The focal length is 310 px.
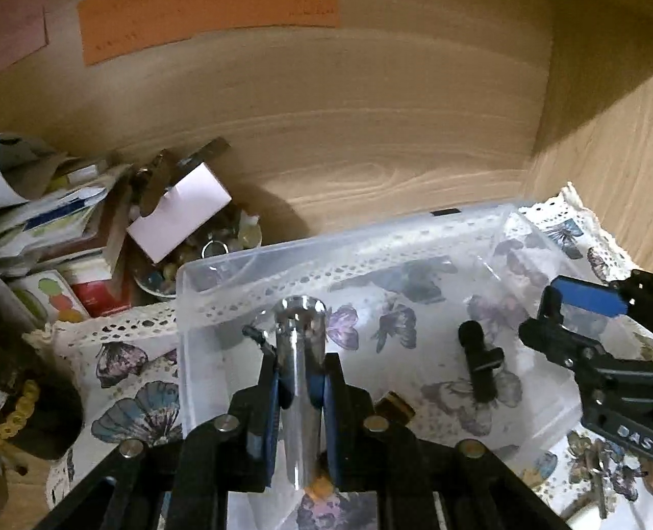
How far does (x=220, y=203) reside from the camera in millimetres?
202

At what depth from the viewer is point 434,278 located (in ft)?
0.887

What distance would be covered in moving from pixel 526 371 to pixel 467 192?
264 mm

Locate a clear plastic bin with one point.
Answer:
(354,256)

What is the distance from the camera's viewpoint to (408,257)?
0.931 ft

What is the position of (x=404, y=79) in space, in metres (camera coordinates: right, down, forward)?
(0.079, -0.182, 0.262)

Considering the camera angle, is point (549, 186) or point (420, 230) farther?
point (549, 186)

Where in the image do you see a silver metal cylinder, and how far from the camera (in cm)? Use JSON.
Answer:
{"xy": [300, 363], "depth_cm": 10.9}

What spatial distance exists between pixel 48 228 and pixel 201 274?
0.319 feet

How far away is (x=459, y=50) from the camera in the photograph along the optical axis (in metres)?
0.252

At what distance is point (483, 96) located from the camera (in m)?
0.298

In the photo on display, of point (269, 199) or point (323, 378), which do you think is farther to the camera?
point (269, 199)

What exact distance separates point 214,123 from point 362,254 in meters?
0.171

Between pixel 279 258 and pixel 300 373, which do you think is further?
pixel 279 258

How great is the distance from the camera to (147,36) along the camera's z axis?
0.524 feet

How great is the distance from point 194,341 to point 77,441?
129mm

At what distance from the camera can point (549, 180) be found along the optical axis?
1.188 ft

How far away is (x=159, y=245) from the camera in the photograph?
19.5 centimetres

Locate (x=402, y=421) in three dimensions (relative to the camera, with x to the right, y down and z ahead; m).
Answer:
(0.046, 0.091, 0.164)
